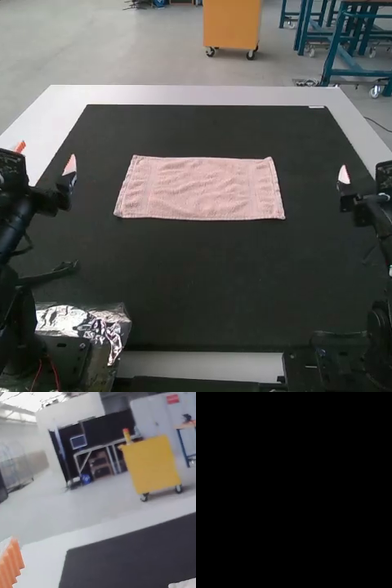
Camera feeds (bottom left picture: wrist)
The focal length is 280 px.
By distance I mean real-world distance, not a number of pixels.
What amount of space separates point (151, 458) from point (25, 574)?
123.62 inches

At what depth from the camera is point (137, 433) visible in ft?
21.601

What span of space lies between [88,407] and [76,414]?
16.19 inches

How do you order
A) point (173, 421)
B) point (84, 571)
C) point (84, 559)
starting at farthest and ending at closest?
point (173, 421) > point (84, 559) > point (84, 571)

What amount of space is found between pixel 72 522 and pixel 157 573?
11.365 feet

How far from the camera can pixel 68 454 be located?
7305 mm

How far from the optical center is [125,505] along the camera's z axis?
403.0 cm

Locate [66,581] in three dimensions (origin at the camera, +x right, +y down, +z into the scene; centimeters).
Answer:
(-8.6, 23.6, 69.6)

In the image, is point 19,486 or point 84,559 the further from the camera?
point 19,486

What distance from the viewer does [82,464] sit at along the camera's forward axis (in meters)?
7.107

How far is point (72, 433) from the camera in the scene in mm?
7227

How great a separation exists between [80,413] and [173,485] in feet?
13.778

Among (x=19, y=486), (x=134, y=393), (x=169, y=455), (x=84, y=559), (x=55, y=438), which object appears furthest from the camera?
(x=19, y=486)

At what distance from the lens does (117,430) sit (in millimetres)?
6807

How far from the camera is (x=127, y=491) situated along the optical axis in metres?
4.860

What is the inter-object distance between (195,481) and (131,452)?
1211 mm

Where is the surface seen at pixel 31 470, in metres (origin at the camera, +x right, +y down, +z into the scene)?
(-2.118, -0.637, 8.695)

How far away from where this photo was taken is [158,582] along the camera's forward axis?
55.6 centimetres

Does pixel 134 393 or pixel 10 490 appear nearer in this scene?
pixel 134 393

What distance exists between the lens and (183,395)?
19.760 feet

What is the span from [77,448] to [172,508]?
20.902ft

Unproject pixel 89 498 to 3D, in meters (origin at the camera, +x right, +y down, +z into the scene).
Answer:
(-0.150, 0.158, 5.186)

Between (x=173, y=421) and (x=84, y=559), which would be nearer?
(x=84, y=559)
